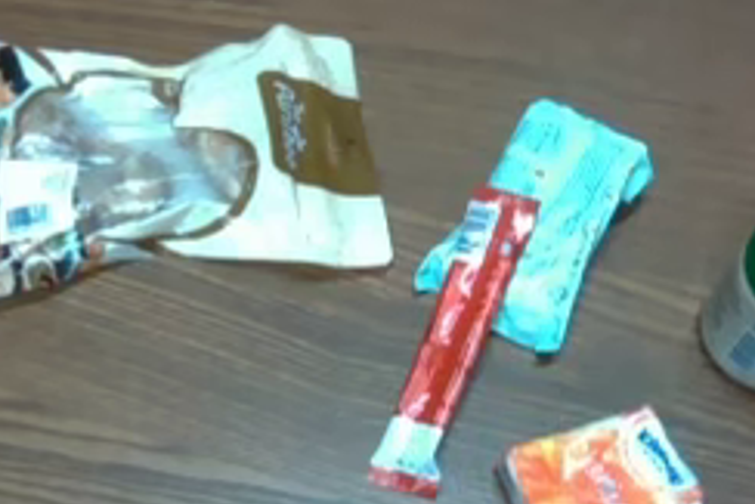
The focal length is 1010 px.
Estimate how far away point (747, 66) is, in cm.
56.1
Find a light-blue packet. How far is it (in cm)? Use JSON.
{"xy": [573, 162], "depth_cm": 50.4}
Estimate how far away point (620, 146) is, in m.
0.504
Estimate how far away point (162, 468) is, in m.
0.476
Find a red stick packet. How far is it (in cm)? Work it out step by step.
Position in the image: (496, 224)
Edge pixels: (399, 490), (506, 193)
Size in pixels = √((506 − 399)² + (490 − 193)²) = 316 px
True size ≈ 15.8 cm
Distance = focal length × true size / size in pixels = 1010 × 15.8 / 316 = 50.5 cm
